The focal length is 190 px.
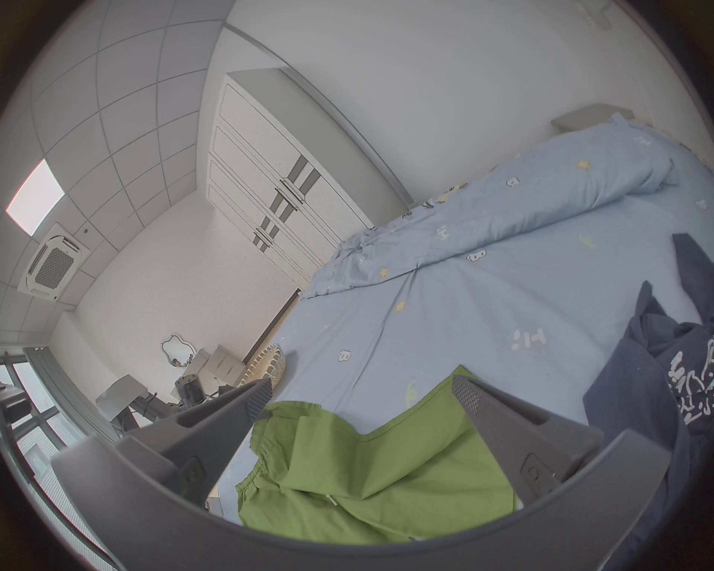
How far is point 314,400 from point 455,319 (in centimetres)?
38.2

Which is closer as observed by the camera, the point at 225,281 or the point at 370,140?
the point at 370,140

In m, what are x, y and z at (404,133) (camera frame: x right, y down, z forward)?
(0.336, -1.055, 1.094)

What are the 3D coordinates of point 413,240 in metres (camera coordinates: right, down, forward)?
(0.177, -0.143, 0.575)

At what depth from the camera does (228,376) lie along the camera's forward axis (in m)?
2.431

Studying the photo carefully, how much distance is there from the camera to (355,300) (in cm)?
69.0

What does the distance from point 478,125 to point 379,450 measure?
60.70 inches

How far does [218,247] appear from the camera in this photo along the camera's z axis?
296.8 cm

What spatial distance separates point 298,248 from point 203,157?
7.762ft

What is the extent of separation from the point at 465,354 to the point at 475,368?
3.2 cm

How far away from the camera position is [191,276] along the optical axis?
262.9 centimetres

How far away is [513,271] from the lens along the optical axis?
306mm

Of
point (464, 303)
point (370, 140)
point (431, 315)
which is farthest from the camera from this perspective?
point (370, 140)

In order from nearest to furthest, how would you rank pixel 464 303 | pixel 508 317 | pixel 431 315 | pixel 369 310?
pixel 508 317 → pixel 464 303 → pixel 431 315 → pixel 369 310

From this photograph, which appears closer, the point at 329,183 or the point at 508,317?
the point at 508,317

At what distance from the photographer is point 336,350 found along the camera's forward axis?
539 millimetres

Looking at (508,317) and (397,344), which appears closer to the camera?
(508,317)

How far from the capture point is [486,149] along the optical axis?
0.912m

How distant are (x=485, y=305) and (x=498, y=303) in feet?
0.077

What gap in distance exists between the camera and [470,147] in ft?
3.159

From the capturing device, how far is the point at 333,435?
0.240m

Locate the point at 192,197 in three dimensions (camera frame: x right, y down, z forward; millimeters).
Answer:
(-3089, -1687, 2751)

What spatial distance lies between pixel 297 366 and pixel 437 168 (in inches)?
57.98
